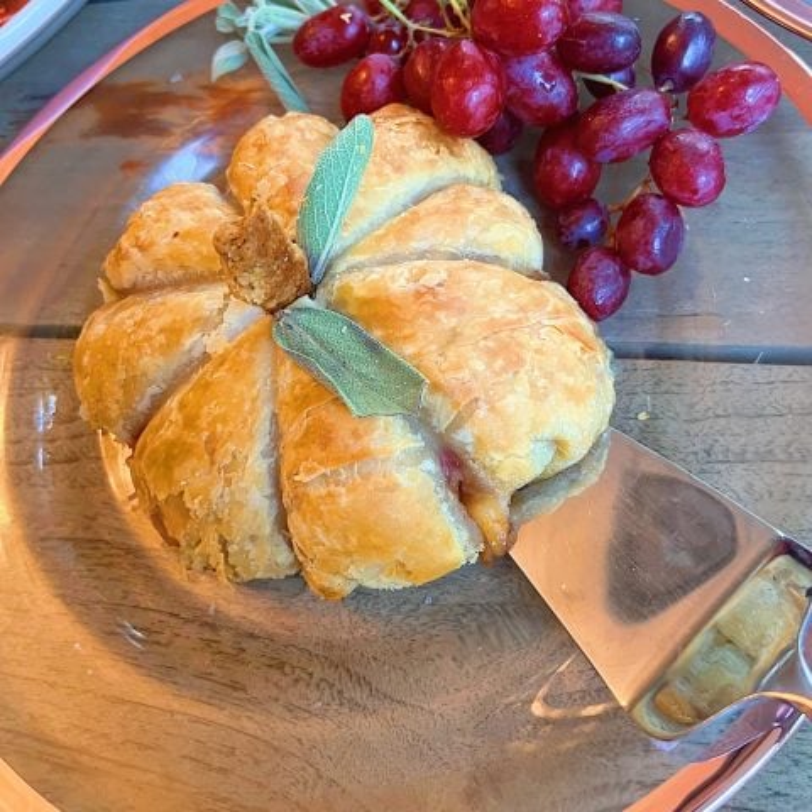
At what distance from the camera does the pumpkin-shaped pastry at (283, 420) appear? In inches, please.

14.9 inches.

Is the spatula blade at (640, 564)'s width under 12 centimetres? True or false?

True.

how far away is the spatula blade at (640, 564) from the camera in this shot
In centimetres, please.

38.5 centimetres.

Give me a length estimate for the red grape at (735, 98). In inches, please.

1.0 inches.

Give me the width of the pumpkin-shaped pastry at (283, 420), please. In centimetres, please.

12.8 centimetres.

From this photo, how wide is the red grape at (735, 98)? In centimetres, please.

1.8 centimetres.

